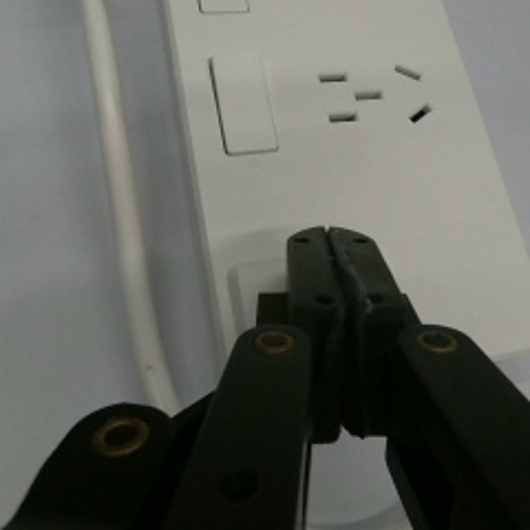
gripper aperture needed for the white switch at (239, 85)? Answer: 1.3 cm.
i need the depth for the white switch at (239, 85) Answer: 12.7 cm.
